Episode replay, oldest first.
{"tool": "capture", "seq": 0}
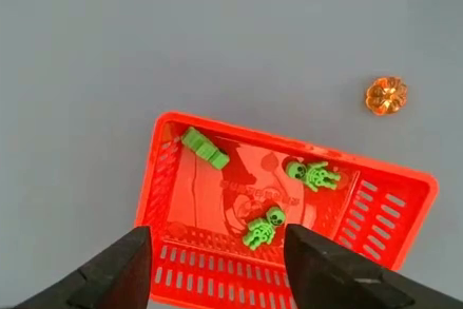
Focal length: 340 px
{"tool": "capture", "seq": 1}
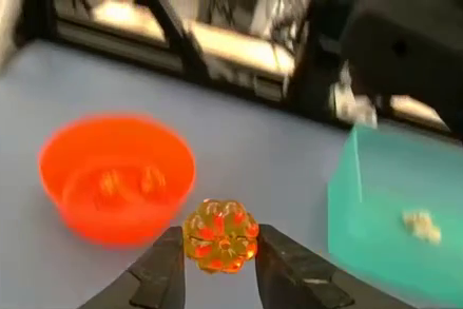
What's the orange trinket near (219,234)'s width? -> 2.1 centimetres
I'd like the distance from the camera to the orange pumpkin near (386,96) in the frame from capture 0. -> 20.8 centimetres
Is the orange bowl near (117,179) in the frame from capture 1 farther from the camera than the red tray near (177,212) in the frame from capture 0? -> Yes
